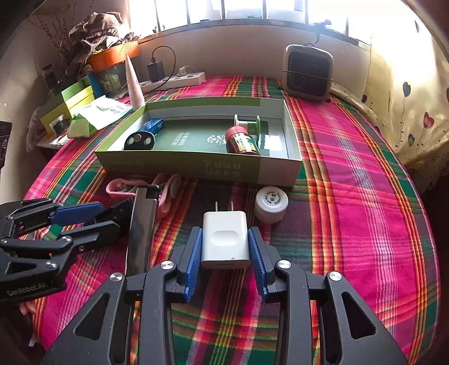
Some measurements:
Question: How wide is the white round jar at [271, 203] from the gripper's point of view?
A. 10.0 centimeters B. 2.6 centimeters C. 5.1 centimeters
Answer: B

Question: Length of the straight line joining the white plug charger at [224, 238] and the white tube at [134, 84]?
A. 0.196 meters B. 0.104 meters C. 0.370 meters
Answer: C

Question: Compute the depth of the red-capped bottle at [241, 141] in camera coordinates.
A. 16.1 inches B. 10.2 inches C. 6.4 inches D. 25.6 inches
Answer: C

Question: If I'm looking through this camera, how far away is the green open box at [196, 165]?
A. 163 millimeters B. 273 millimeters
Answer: A

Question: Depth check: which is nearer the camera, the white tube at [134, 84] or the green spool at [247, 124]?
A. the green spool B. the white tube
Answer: A

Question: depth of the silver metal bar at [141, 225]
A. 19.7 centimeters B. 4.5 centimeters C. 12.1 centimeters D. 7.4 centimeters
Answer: C

